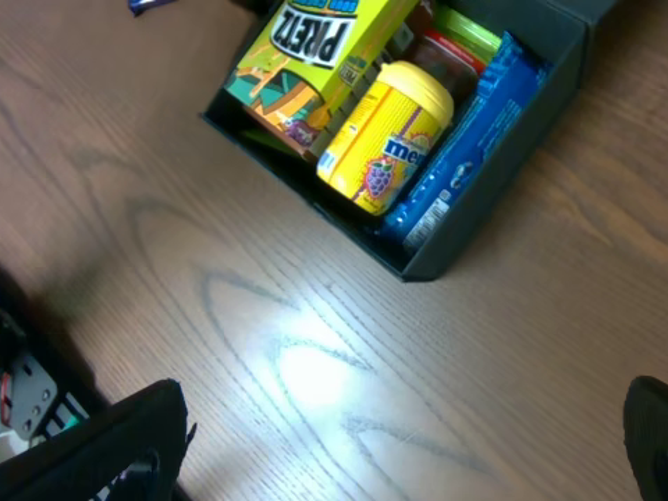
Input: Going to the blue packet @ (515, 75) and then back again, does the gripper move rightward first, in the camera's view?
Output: Yes.
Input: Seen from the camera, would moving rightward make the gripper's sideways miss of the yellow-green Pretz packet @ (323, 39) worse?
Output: Yes.
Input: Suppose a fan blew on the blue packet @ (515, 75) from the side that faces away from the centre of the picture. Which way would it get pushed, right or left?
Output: Left.
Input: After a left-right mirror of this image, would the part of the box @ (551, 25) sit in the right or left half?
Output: Left.
